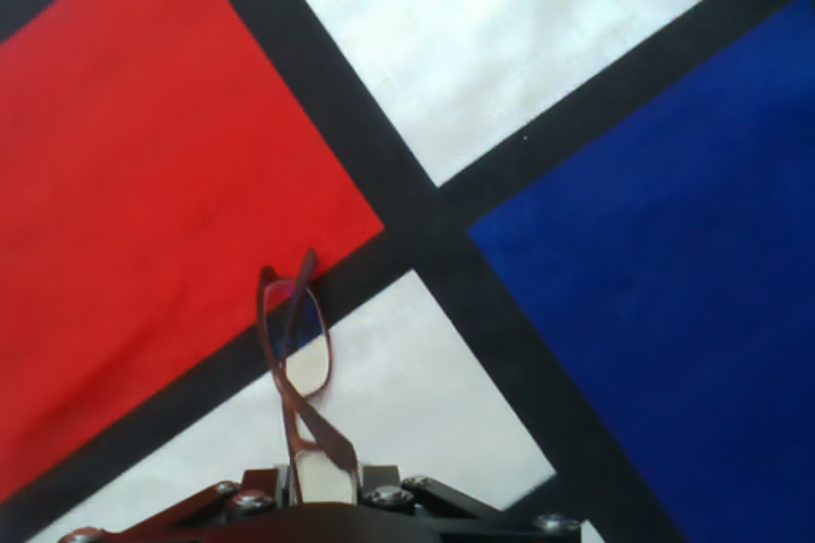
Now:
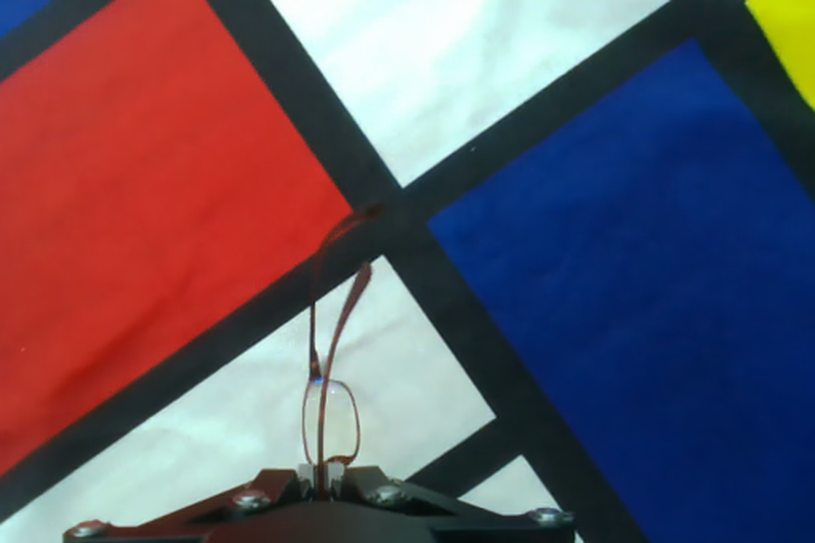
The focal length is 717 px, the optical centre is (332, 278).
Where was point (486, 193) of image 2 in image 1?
[541, 192]
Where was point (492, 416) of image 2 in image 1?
[550, 471]
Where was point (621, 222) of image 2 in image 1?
[714, 227]
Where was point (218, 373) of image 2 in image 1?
[216, 412]
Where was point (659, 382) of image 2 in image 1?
[764, 429]
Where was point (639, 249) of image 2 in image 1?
[737, 261]
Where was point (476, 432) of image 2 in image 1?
[531, 491]
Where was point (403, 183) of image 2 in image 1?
[438, 181]
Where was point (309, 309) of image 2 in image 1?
[324, 336]
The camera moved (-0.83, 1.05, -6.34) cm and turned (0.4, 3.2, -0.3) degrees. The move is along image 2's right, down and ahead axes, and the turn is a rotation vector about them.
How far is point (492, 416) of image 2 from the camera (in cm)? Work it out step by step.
In image 1: (550, 471)
Lens distortion: small
Without the rotation = (550, 471) rotated by (-0.4, -3.2, 0.3) degrees = (506, 474)
Disparity in y = 474 - 416 = 58 px
Pixels from centre = 474 - 278 = 196 px
Depth = (focal length * move down - pixels from centre * move ahead) / disparity = (717 * 1.05 - 196 * (-6.34)) / 58 = (752.85 - (-1242.64)) / 58 = 1995.49 / 58 = 34.4 cm
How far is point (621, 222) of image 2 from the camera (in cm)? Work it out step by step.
In image 1: (714, 227)
Lens distortion: small
Without the rotation = (714, 227) rotated by (-0.4, -3.2, 0.3) degrees = (664, 235)
Disparity in x = 664 - 621 = 43 px
Pixels from centre = 664 - 332 = 332 px
Depth = (focal length * move right - pixels from centre * move ahead) / disparity = (717 * (-0.83) - 332 * (-6.34)) / 43 = (-595.11 - (-2104.88)) / 43 = 1509.77 / 43 = 35.1 cm
